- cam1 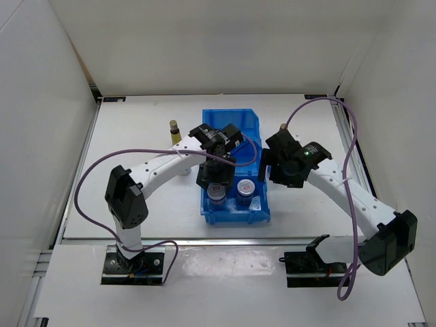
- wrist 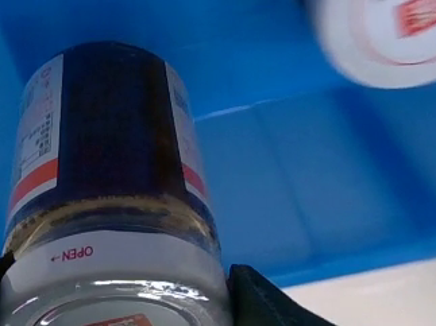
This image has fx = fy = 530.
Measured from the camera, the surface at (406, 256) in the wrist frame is 21.4 cm away.
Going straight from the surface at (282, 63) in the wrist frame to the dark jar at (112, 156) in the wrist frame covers 15.9 cm.
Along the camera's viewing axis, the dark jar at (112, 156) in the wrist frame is 13.4 cm out.
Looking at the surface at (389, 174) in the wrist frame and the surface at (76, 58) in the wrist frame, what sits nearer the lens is the surface at (76, 58) in the wrist frame.
